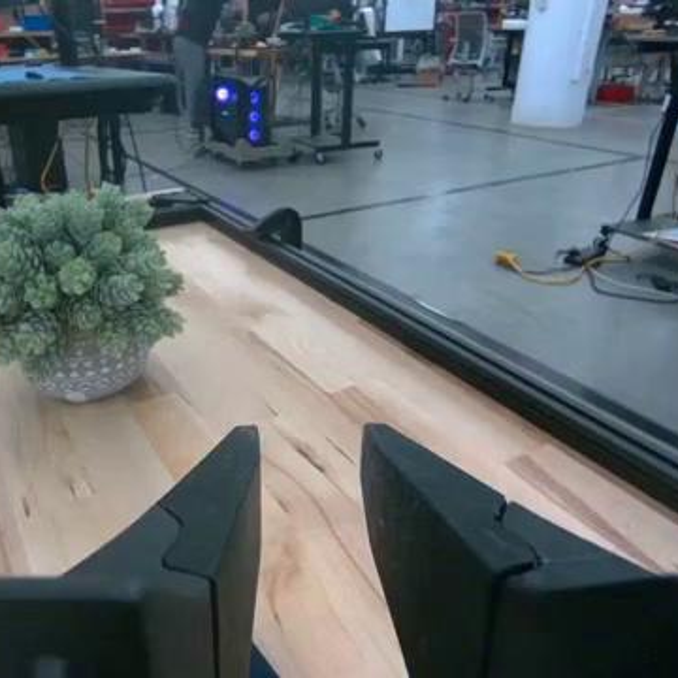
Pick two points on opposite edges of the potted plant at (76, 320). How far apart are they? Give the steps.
Actual size ≈ 13.8 cm
Opposite edges: (19, 198), (110, 393)
Size in the image = √((110 - 19)² + (393 - 198)²) = 215 px
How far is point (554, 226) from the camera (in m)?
3.073
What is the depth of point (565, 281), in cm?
248.9
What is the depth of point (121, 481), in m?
0.358
